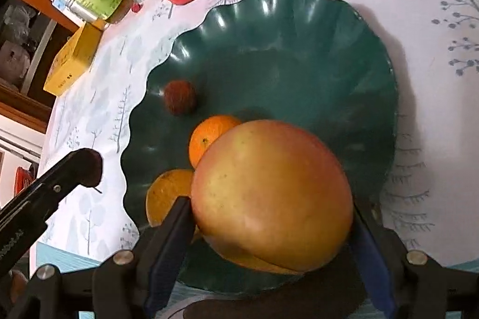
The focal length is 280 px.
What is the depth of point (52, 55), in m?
1.146
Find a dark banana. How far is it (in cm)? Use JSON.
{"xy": [269, 317], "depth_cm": 13.0}
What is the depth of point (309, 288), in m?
0.129
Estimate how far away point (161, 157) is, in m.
0.247
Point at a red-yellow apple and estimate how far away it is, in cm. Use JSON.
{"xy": [273, 193], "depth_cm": 9.0}
